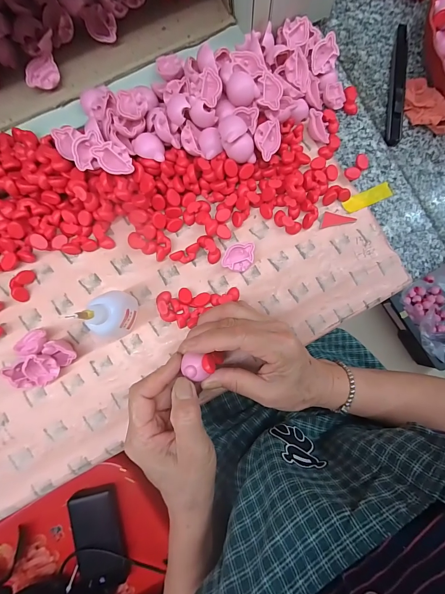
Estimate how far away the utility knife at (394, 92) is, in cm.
36.0
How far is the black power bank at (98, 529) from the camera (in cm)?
51.4
